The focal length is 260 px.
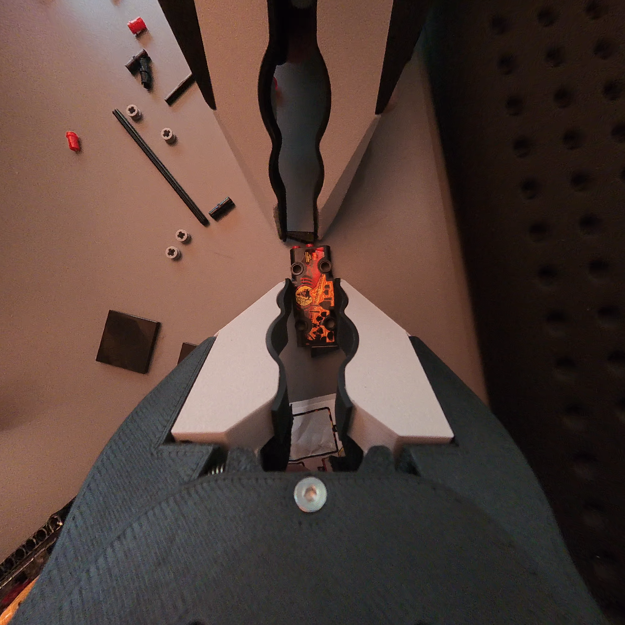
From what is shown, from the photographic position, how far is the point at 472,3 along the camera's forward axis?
134mm

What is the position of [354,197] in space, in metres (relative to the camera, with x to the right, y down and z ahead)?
(0.025, -0.069, 0.156)

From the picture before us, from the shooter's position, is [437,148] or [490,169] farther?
[437,148]

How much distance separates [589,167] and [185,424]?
7.94 inches

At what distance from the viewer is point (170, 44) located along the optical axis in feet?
0.555

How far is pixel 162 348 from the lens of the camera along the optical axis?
0.524 ft

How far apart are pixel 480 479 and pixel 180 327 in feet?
0.518

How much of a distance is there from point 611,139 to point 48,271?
321mm

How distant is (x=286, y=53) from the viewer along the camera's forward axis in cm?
11.9

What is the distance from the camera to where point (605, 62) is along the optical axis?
12.9 centimetres

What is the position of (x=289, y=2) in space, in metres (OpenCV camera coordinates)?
(-0.009, -0.121, 0.102)

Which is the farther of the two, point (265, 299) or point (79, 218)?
point (79, 218)

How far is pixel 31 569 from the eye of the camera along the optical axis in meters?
0.138

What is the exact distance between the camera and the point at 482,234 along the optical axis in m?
0.137

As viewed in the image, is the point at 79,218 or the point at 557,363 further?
the point at 79,218

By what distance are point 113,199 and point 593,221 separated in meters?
0.266

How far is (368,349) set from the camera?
0.089m

